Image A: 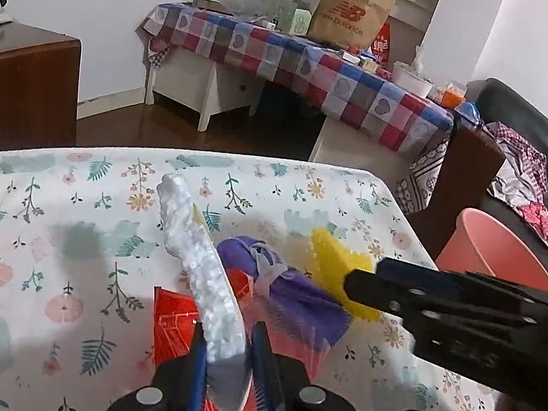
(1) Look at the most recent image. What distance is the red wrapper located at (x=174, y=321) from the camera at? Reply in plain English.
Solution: 14.8 centimetres or so.
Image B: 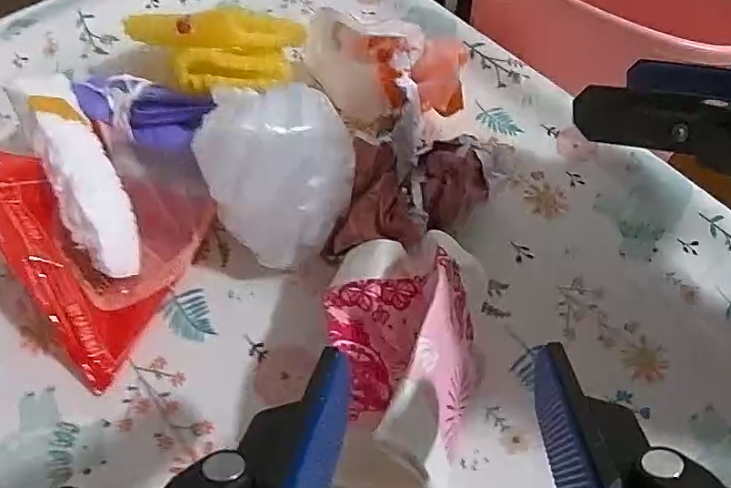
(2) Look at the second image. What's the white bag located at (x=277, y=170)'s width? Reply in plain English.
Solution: Around 5.1 centimetres across.
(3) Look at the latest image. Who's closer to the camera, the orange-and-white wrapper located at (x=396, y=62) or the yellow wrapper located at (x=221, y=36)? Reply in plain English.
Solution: It's the yellow wrapper.
